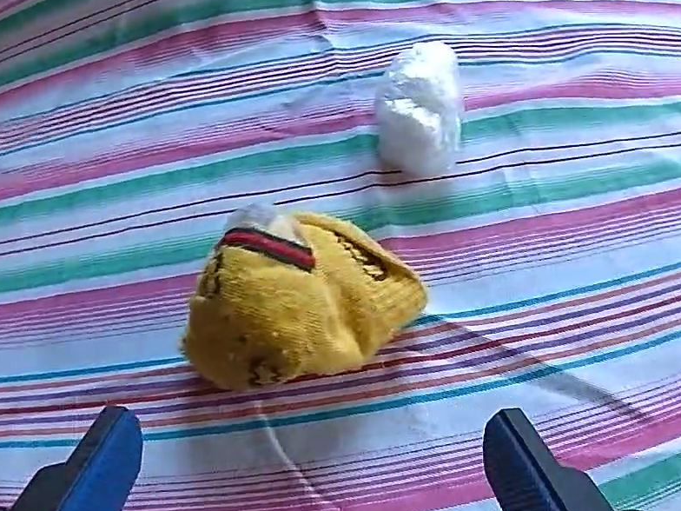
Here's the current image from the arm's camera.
As the camera sees it, on which side, left or right, is the yellow knitted sock at (299, 308) free to be touched without a sideways swipe also catching the white wad?
left
From this camera angle, which side of the yellow knitted sock at (299, 308) should you search to find the white wad: right or left?
right
Reading the image line by line, starting at the top like a page of text, which of the yellow knitted sock at (299, 308) or the white wad comes earlier?
the white wad
With a gradient filter shading the upper part of the frame, which of the yellow knitted sock at (299, 308) or the white wad receives heavier shading?
the white wad
